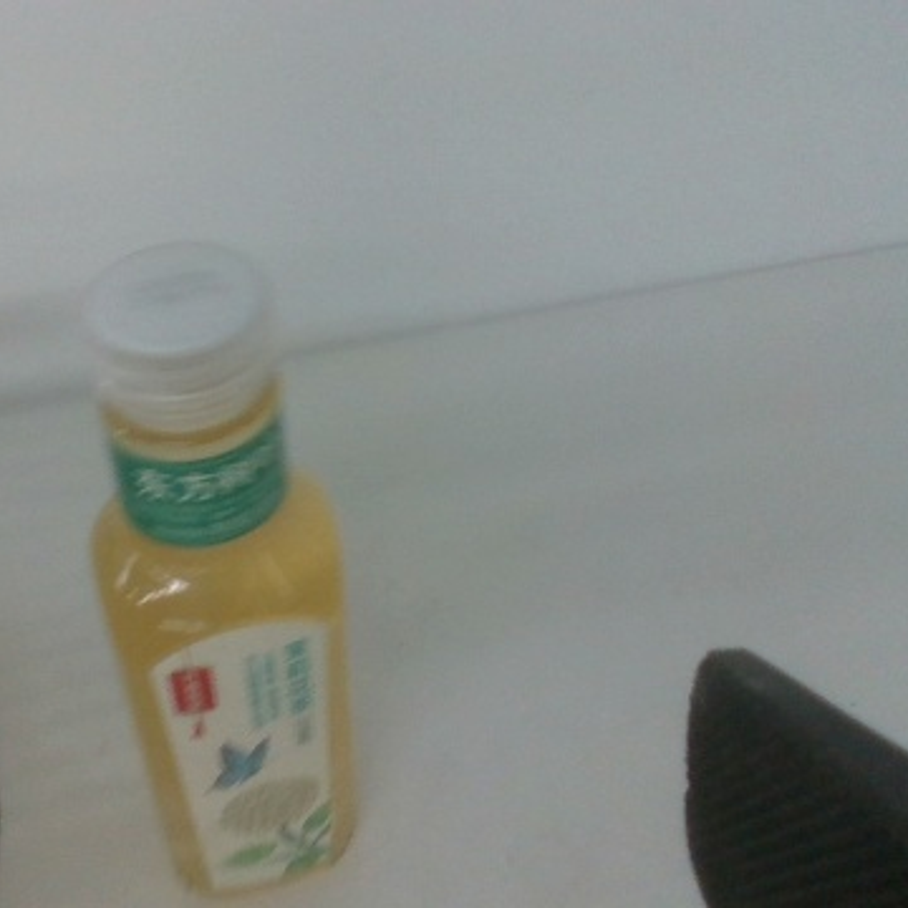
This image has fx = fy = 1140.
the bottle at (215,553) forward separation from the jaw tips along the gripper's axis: 14 cm
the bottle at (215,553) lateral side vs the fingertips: left
